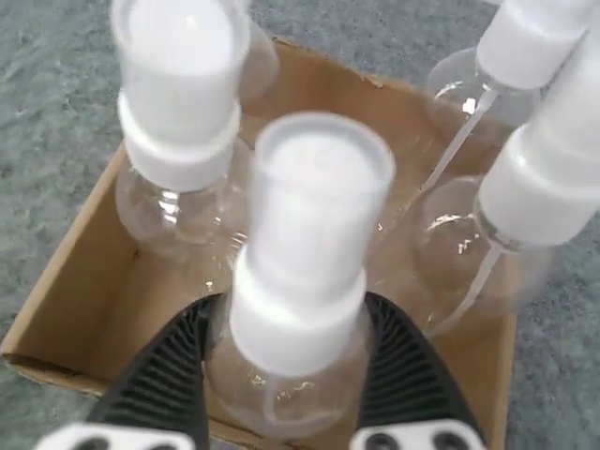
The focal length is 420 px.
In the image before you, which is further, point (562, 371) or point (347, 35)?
point (347, 35)

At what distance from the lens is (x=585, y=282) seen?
25.9 centimetres

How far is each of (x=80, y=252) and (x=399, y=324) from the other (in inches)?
5.50

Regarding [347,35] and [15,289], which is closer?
[15,289]

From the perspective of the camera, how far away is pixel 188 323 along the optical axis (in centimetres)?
11.0

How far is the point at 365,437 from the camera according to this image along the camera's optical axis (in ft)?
0.253

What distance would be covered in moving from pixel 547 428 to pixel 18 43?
38.8 centimetres

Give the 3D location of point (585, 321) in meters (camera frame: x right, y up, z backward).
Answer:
(0.163, -0.056, -0.249)

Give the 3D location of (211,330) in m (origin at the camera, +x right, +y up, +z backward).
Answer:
(-0.026, -0.028, -0.111)

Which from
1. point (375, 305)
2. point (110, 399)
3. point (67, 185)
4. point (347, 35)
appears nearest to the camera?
point (110, 399)

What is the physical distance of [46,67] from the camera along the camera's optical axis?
26.8cm

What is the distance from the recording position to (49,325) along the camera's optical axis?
170 mm

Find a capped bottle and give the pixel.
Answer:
[300,234]

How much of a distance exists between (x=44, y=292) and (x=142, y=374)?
96 millimetres

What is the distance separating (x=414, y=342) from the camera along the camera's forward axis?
105mm

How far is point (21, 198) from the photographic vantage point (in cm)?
22.9

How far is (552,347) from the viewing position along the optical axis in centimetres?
24.1

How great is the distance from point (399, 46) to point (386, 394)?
1.052 ft
